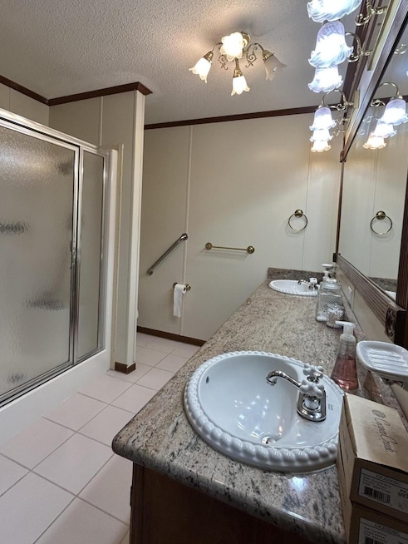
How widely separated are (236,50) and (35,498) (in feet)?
7.46

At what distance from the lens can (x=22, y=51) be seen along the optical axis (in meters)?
1.53

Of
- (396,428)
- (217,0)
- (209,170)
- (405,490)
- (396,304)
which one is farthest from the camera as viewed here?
(209,170)

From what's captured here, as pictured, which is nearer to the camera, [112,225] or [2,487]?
[2,487]

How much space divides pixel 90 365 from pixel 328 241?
219 centimetres

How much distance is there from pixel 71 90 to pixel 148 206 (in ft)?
4.26

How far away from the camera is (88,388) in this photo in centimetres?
215

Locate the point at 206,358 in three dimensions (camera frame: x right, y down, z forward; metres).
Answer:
(0.00, 0.28, 0.99)

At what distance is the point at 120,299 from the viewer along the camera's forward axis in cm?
232

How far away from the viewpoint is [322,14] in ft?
2.60

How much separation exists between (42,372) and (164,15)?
221cm

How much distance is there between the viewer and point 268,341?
1179 mm

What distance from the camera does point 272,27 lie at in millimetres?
1331

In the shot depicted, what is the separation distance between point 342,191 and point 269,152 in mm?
789

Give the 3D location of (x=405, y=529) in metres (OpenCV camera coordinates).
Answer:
(0.27, 0.34, 0.44)

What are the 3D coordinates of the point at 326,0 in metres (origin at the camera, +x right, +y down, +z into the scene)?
(0.36, -0.80, 0.76)

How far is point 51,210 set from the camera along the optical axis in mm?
1744

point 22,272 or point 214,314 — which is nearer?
point 22,272

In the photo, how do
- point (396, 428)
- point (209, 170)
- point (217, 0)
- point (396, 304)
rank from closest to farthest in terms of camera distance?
point (396, 428) → point (396, 304) → point (217, 0) → point (209, 170)

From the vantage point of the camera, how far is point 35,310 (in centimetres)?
176

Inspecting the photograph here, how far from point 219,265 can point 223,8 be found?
2.00 m

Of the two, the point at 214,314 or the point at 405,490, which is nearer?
the point at 405,490

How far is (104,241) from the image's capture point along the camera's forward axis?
86.2 inches
